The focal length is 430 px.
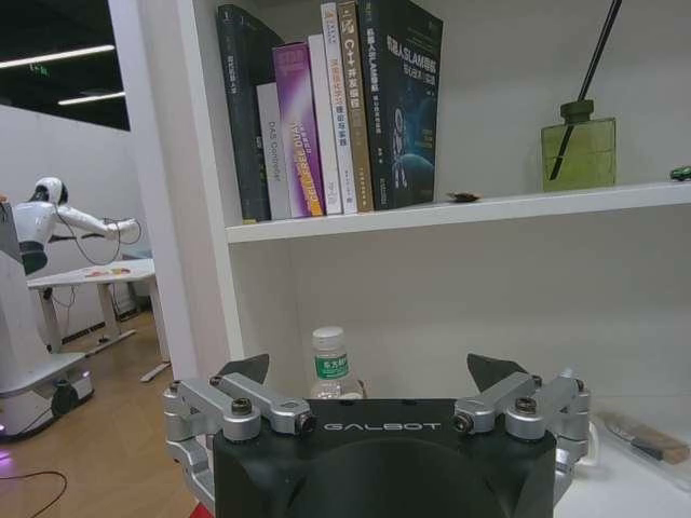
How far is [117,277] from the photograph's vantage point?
2.953 meters

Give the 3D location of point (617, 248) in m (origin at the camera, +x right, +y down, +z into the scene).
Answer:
(0.406, -0.022, 0.631)

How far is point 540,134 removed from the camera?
2.031ft

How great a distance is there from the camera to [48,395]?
2349 millimetres

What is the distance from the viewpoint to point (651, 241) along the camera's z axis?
622 millimetres

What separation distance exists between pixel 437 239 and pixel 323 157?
25.7cm

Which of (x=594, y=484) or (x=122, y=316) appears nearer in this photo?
(x=594, y=484)

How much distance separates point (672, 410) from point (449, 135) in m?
0.522

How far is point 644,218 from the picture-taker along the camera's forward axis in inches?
24.33

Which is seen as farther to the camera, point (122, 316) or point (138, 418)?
point (122, 316)

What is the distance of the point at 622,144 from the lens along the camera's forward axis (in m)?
0.606

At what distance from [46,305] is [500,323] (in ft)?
11.804

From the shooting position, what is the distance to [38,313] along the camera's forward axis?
3.288 m

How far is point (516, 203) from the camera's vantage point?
0.423 m

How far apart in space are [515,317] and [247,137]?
1.583 feet

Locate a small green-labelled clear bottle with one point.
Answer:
(330,366)

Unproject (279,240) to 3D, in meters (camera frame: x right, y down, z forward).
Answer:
(-0.104, -0.036, 0.657)

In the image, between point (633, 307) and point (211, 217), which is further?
point (633, 307)
